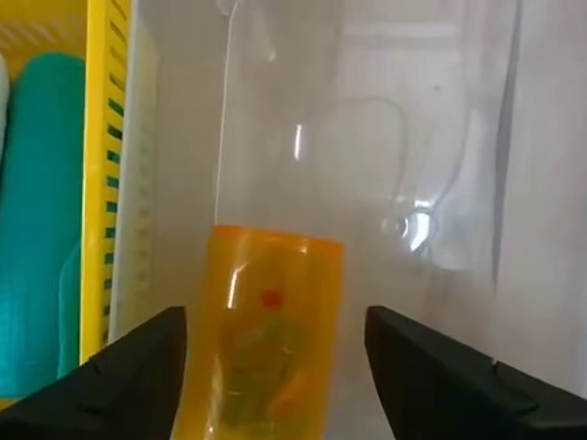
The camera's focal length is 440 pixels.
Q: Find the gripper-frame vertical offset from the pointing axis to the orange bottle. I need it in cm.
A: 1.1 centimeters down
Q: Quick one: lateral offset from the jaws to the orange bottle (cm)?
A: 0.9 centimeters to the left
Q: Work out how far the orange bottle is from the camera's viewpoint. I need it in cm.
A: 9.3 centimeters
